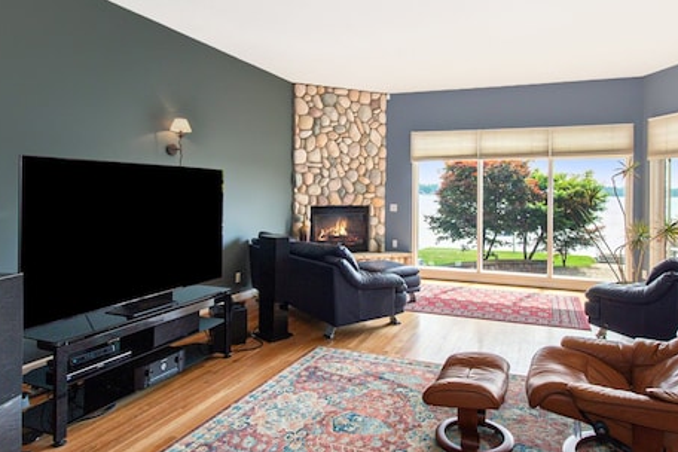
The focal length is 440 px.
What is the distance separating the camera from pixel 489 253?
6.63 m

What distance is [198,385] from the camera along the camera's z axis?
3.31m

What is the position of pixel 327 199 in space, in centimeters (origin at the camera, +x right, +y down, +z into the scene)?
(-14, -41, 673)

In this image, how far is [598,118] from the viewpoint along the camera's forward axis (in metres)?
5.73

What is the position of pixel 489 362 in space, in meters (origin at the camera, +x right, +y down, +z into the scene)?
(0.91, 0.81, 2.55)

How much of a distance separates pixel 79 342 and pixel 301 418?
4.43 feet

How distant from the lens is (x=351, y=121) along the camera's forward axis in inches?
267

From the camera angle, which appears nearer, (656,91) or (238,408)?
(238,408)

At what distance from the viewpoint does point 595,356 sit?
2454 mm

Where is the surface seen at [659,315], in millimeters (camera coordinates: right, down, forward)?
(2677, 750, 3416)

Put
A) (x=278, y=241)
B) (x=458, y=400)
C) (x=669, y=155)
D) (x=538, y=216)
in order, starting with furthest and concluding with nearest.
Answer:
(x=538, y=216) > (x=669, y=155) > (x=278, y=241) > (x=458, y=400)

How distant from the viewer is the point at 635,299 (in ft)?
11.7

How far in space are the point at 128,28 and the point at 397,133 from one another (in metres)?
4.07

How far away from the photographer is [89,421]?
287 centimetres

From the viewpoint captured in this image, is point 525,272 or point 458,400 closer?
point 458,400

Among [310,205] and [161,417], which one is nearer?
[161,417]

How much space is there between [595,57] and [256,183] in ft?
14.5

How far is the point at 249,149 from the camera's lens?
563cm

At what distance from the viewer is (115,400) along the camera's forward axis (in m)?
2.98

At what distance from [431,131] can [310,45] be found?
2.71 meters

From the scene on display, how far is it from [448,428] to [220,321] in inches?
80.9

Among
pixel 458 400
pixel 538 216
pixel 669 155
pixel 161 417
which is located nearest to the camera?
pixel 458 400

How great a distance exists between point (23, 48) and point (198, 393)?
2.73 meters
